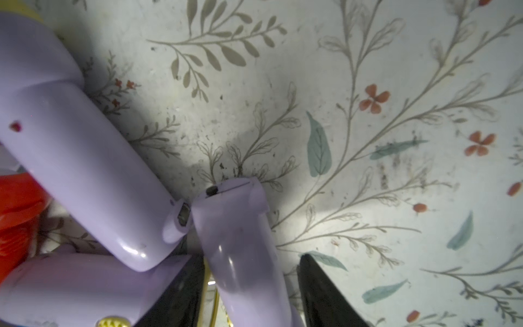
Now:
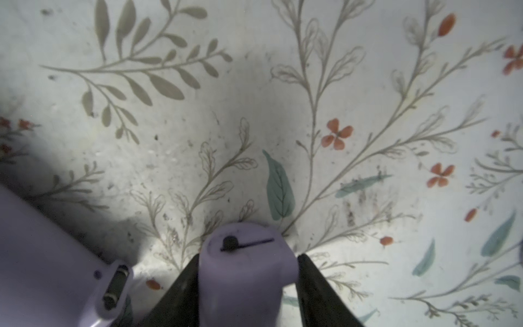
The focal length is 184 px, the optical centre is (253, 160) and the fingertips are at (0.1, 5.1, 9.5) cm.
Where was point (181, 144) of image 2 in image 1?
[239, 103]
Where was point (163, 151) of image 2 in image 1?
[225, 109]
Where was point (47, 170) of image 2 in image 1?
[140, 121]
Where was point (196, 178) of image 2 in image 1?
[249, 133]
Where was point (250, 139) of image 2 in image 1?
[296, 101]
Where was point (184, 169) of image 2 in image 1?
[240, 125]
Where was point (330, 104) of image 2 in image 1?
[369, 70]
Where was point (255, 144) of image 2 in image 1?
[300, 105]
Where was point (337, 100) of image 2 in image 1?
[376, 67]
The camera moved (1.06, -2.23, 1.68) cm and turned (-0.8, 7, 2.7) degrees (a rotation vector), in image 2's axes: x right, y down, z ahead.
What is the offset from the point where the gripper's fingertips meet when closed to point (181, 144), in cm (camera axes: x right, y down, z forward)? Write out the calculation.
Match in image 1: (239, 103)
Lens distortion: small, but non-square pixels can throw off triangulation
Depth by eye ≈ 7.8 cm
Right of the camera = (x − centre x) × depth ÷ focal length = (181 − 253) × 7.8 ÷ 184 = -3.1 cm
Down from the camera = (y − centre y) × depth ÷ focal length = (144 − 160) × 7.8 ÷ 184 = -0.7 cm
From the fingertips = (right, down, depth) − fingertips = (-3.1, -0.7, 7.8) − (0.1, 5.1, 9.5) = (-3.2, -5.8, -1.7) cm
Is that point where the fingertips would close? no
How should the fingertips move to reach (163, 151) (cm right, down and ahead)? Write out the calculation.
Match in image 1: (225, 109)
Lens distortion: small
With the camera's turn undone = (225, 109) rotated by (0.8, -7, -2.7) degrees = (199, 107)
Parallax in y = 107 − 151 = -44 px
Pixels from centre = 107 − 160 = -53 px
Depth = (focal length × move down − pixels from centre × move ahead) ÷ parallax = (184 × (-2.23) − (-53) × 1.68) ÷ (-44) = (-410.32 − (-89.04)) ÷ (-44) = -321.28 ÷ (-44) = 7.3 cm
Right of the camera = (x − centre x) × depth ÷ focal length = (163 − 253) × 7.3 ÷ 184 = -3.6 cm
Down from the camera = (y − centre y) × depth ÷ focal length = (151 − 160) × 7.3 ÷ 184 = -0.4 cm
From the fingertips = (right, down, depth) − fingertips = (-3.6, -0.4, 7.3) − (0.1, 5.1, 9.5) = (-3.7, -5.5, -2.2) cm
Is that point where the fingertips would close? no
